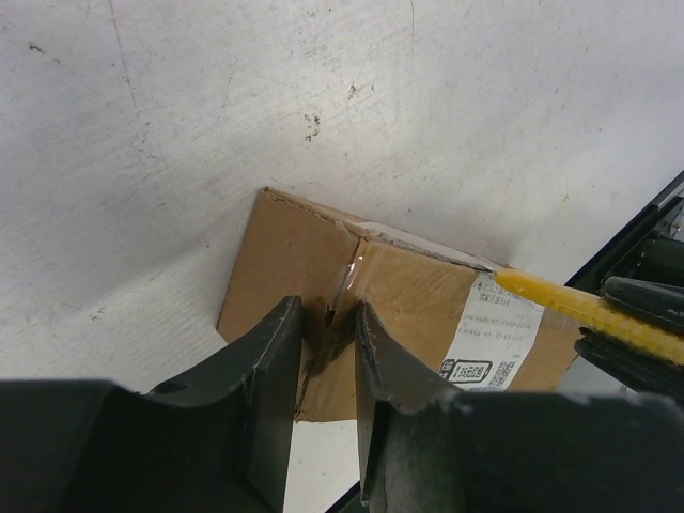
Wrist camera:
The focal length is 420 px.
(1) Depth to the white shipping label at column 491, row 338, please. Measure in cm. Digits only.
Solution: 20.6
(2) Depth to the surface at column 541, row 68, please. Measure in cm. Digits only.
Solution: 26.7
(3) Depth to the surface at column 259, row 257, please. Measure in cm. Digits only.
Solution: 17.8
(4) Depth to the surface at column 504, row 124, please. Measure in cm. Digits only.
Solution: 26.7
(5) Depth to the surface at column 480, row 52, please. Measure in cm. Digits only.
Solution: 23.0
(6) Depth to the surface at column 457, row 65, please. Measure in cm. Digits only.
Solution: 22.3
